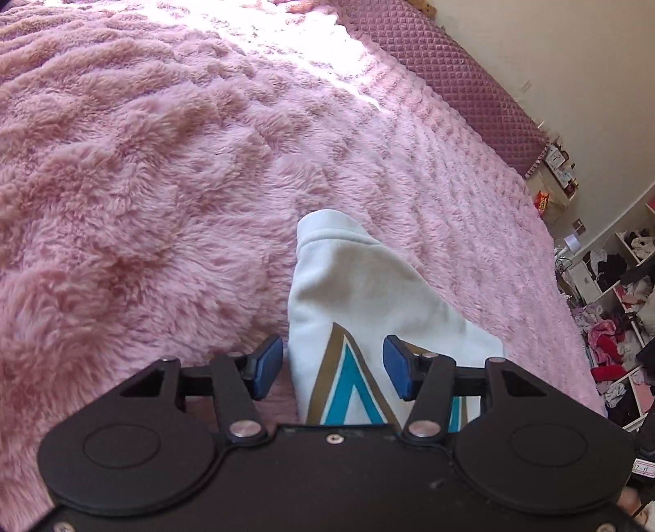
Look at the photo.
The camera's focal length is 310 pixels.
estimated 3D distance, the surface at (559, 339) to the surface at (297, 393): 81.1 centimeters
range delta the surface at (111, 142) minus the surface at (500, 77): -137.7 centimeters
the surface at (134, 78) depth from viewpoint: 21.0 centimeters
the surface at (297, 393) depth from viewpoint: 14.1 centimeters
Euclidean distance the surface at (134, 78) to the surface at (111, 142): 11.7 centimeters
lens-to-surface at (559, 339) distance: 64.5 centimeters
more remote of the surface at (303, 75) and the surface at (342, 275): the surface at (303, 75)
